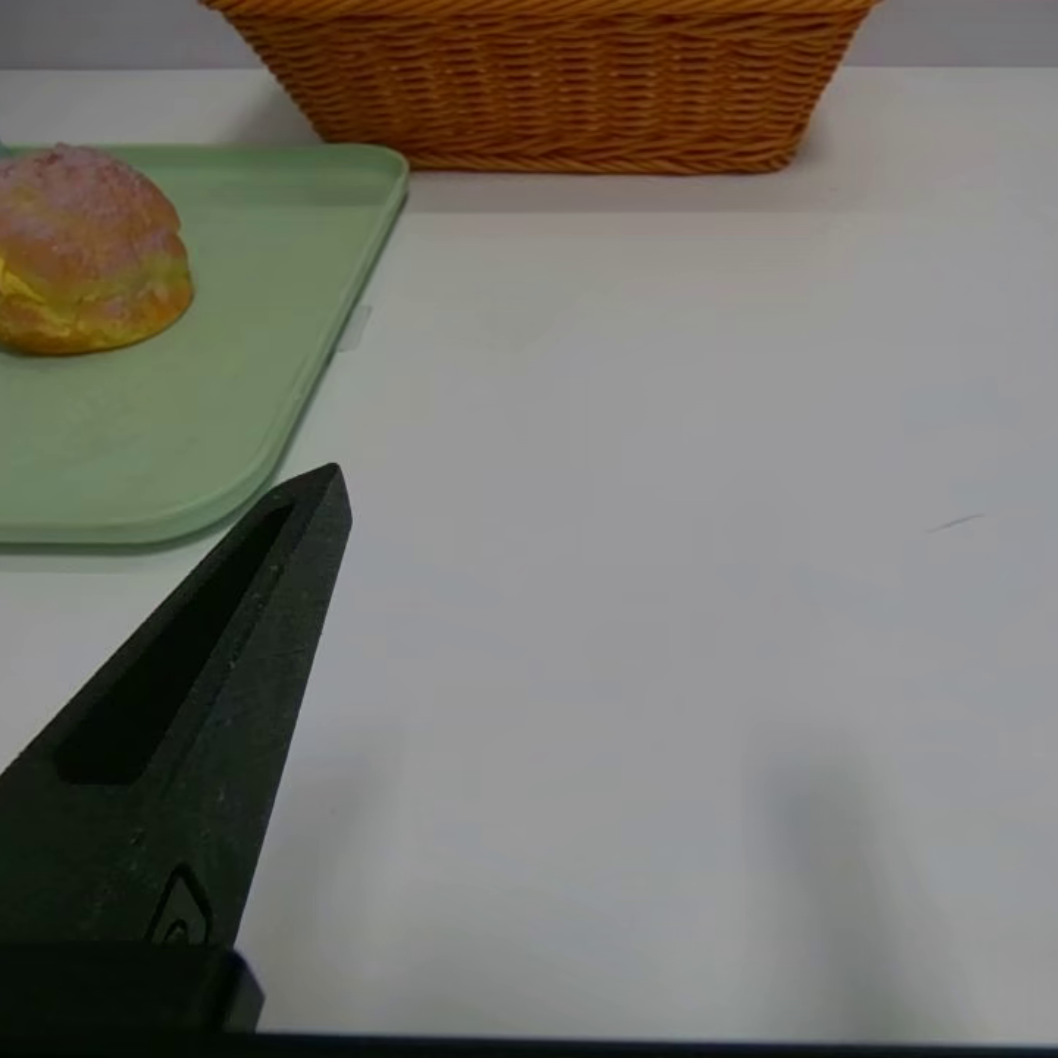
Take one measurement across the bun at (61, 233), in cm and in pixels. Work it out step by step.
True size ~ 6.7 cm
Edges: (50, 147), (78, 354)
Size in pixels = sqrt((78 - 50)**2 + (354 - 147)**2) = 209 px
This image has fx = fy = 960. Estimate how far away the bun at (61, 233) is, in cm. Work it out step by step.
Distance = focal length * true size / size in pixels = 960 * 6.7 / 209 = 30.8 cm
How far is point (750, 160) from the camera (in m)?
0.45
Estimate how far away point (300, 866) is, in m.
0.19
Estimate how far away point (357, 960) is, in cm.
17.9
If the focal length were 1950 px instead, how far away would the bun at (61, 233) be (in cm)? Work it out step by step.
Distance = focal length * true size / size in pixels = 1950 * 6.7 / 209 = 62.5 cm
